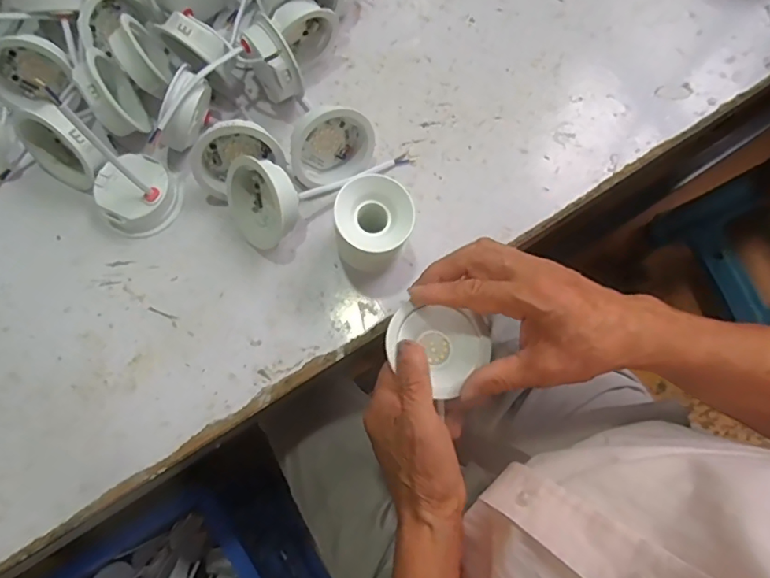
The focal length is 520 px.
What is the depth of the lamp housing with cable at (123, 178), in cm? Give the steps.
Edges: (41, 88), (181, 186)
True size ≈ 12.9 cm
Size in pixels = √((181 − 41)² + (186 − 88)²) = 171 px
Depth = focal length × true size / size in pixels = 520 × 12.9 / 171 = 39.2 cm
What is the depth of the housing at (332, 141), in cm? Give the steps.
Edges: (290, 145), (375, 145)
True size ≈ 7.0 cm
Size in pixels = 375 − 290 = 85 px
Depth = focal length × true size / size in pixels = 520 × 7.0 / 85 = 42.8 cm
